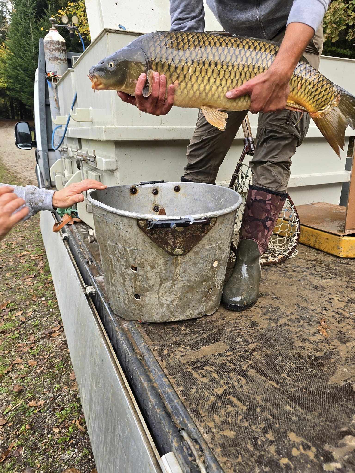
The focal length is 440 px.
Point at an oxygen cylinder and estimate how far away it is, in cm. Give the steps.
Location: (54, 70)
Endpoints: (53, 26), (56, 158)
Apparent size = √((56 − 53)² + (158 − 26)²) = 132 px
Real size ≈ 88.6 cm
Distance from the camera = focal length × real size ÷ apparent size = 440 × 88.6 ÷ 132 = 295.3 cm
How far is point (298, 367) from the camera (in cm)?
106.0
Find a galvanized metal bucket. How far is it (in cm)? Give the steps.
Location: (164, 247)
Endpoints: (145, 321), (180, 182)
Apparent size = √((180 − 145)² + (321 − 182)²) = 143 px
Real size ≈ 38.8 cm
Distance from the camera = focal length × real size ÷ apparent size = 440 × 38.8 ÷ 143 = 119.4 cm
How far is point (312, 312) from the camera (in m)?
1.287
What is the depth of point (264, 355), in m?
1.096
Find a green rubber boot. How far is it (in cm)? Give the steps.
Location: (252, 247)
Endpoints: (235, 309), (267, 189)
Apparent size = √((267 − 235)² + (309 − 189)²) = 124 px
Real size ≈ 40.5 cm
Distance from the camera = focal length × real size ÷ apparent size = 440 × 40.5 ÷ 124 = 143.7 cm
